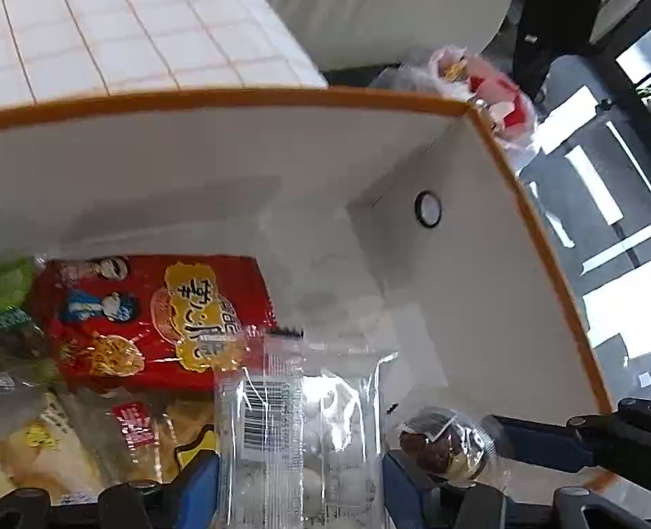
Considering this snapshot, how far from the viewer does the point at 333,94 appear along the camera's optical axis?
222mm

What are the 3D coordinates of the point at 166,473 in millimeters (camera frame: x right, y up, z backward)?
(-67, -86, -198)

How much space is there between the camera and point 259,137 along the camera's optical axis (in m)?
0.231

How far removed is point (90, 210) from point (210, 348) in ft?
0.285

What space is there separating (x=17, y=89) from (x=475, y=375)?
34.5cm

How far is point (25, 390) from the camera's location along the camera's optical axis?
0.618 ft

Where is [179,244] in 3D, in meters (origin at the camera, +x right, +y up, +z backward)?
(-0.080, 0.012, -0.276)

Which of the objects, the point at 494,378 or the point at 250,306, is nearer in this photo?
the point at 250,306

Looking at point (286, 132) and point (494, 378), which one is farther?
point (494, 378)

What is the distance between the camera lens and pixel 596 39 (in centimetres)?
103.8

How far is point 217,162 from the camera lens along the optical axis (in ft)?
0.775

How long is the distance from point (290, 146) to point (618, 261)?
196.7 centimetres

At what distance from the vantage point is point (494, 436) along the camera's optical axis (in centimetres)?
19.4

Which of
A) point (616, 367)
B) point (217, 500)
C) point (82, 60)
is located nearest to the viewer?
point (217, 500)

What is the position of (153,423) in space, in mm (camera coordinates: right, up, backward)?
(-74, -67, -204)

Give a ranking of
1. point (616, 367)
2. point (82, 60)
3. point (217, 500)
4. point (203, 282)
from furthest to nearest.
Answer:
point (616, 367), point (82, 60), point (203, 282), point (217, 500)

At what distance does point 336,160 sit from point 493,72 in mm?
749

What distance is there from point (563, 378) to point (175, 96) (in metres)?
0.223

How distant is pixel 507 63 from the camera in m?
1.125

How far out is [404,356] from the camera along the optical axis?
31.4 centimetres

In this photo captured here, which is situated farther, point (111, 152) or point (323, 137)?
point (323, 137)

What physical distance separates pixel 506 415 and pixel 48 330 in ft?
0.813

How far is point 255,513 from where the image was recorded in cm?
12.6
